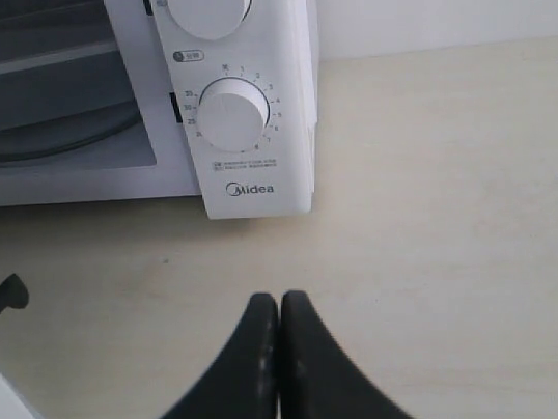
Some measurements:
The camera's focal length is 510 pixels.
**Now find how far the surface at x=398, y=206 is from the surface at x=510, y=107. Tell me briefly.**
Close to 19.5 centimetres.

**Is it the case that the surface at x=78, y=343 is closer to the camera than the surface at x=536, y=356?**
no

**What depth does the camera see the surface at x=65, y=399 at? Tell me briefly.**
Around 31.2 centimetres.

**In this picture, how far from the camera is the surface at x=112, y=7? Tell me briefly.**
30.3 centimetres.

